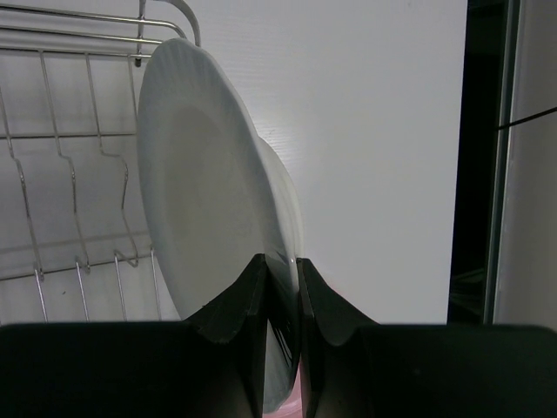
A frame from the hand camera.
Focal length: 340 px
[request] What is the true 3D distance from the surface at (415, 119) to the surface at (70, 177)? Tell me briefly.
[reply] Just about 0.400 metres.
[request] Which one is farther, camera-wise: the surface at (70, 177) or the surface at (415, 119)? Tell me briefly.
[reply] the surface at (415, 119)
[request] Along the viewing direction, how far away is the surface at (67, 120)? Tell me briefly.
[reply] I'd say 0.287 metres.
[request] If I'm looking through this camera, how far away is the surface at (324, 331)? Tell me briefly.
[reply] I'd estimate 0.069 metres.
